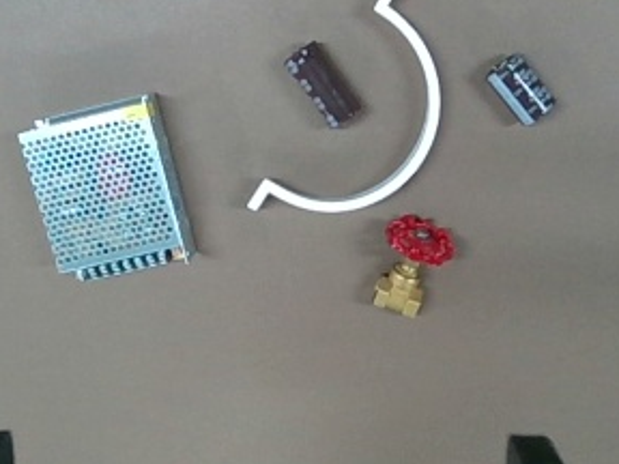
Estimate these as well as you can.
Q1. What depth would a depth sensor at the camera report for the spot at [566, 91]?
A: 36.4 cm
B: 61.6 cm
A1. B

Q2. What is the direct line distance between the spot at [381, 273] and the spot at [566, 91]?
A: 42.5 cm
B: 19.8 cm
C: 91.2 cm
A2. B

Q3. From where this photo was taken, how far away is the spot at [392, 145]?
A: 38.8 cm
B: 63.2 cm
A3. B

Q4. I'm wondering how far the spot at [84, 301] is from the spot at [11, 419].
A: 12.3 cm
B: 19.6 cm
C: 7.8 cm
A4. A

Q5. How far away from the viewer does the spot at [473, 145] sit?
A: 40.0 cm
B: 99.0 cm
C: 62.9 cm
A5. C

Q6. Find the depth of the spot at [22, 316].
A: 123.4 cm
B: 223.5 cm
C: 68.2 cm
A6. C

